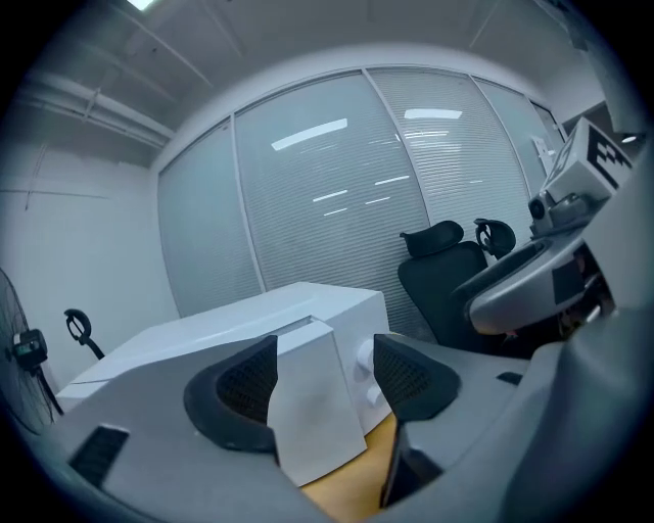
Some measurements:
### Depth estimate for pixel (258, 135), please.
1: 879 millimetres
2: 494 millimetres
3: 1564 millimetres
1

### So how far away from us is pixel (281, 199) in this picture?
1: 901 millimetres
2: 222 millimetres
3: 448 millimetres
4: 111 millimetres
1

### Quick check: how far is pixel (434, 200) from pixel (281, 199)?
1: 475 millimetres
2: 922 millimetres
2

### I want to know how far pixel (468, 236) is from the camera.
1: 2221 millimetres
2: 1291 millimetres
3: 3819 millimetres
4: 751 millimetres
4

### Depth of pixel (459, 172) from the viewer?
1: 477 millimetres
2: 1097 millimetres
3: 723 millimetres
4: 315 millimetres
3

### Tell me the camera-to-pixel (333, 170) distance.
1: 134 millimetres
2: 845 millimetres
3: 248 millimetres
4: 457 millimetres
2

